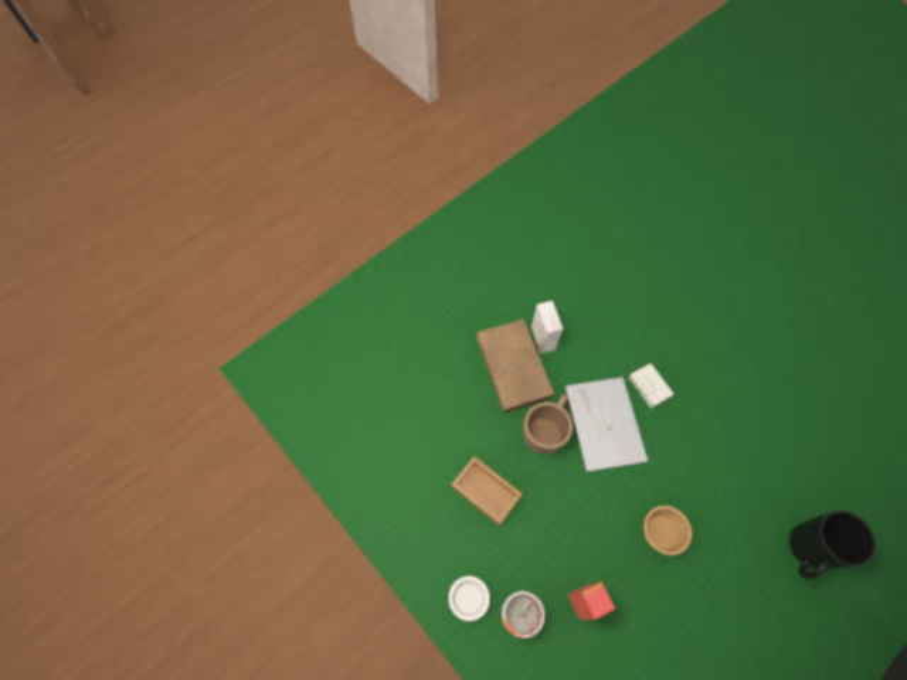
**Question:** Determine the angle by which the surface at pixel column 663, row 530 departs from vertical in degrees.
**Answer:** Around 90 deg.

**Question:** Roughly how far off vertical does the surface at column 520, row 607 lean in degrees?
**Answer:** Around 89 deg.

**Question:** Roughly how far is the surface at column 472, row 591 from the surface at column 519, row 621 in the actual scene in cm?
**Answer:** Around 8.3 cm.

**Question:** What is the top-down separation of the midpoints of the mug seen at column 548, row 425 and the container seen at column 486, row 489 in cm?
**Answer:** Around 14.3 cm.

